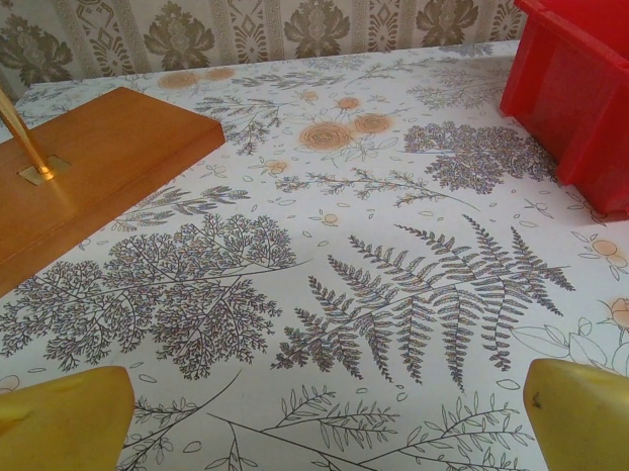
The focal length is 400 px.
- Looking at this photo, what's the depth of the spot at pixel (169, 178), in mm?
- About 276 millimetres
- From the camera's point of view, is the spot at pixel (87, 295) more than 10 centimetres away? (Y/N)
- Y
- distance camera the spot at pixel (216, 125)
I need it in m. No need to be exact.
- About 0.30 metres
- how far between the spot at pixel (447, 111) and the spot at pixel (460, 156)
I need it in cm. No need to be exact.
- About 6 centimetres
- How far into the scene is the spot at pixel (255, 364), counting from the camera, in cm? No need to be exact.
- About 18 centimetres
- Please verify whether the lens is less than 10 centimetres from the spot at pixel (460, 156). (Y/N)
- N
